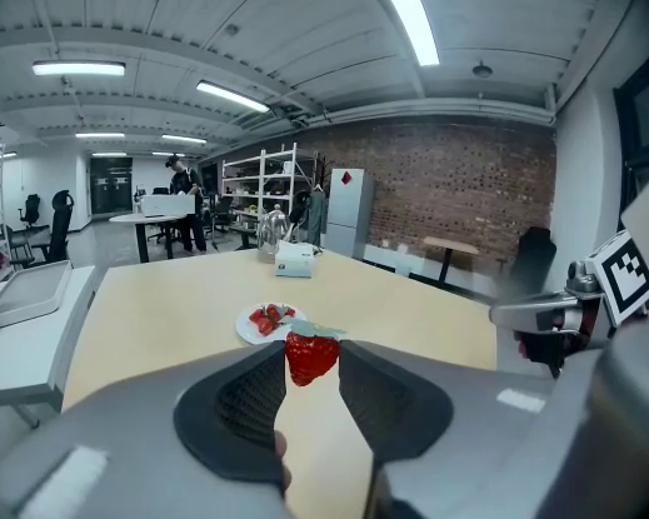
### What's the depth of pixel <480, 256> in this frame?
2.28 metres

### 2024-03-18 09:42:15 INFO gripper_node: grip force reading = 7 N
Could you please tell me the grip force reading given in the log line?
7 N

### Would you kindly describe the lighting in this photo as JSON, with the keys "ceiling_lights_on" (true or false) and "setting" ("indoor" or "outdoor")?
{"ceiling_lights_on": true, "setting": "indoor"}

### Out of pixel <439, 285> and the white plate at <246, 332>, which one is the farther away?
Pixel <439, 285>

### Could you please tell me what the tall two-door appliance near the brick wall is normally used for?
Keeping food cold

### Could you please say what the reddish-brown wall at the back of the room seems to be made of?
The wall seems to be made of bricks.

